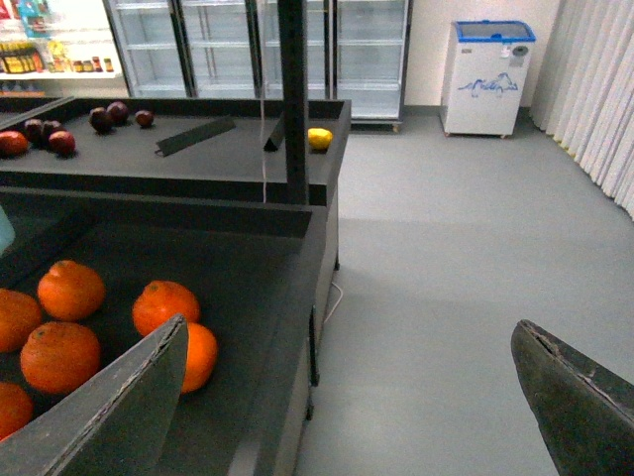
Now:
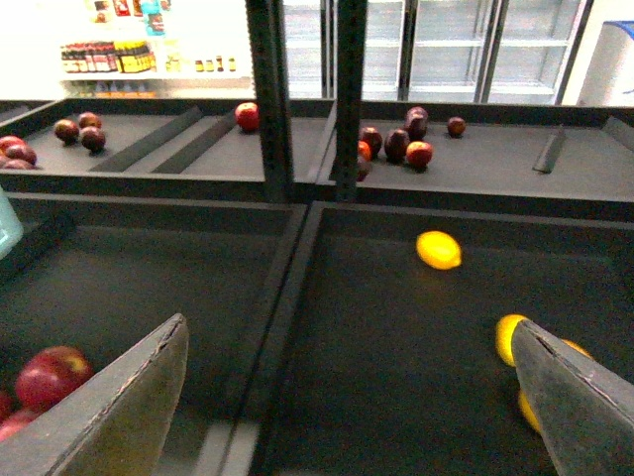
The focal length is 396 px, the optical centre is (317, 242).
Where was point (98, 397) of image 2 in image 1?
on the gripper
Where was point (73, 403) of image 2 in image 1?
on the gripper
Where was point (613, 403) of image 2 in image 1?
on the gripper
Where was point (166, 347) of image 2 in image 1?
on the gripper
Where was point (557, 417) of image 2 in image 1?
on the gripper
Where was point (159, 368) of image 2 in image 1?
on the gripper
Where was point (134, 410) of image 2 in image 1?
on the gripper
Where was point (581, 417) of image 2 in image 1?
on the gripper
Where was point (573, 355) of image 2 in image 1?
on the gripper
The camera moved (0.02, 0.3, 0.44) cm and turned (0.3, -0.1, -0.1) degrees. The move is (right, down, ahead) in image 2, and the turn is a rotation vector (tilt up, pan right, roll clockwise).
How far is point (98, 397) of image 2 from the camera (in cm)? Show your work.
In image 1: it moves with the camera, so can't triangulate
Depth by eye: about 6.9 cm
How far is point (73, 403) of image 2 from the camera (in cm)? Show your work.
In image 1: it moves with the camera, so can't triangulate
Depth by eye: about 6.8 cm
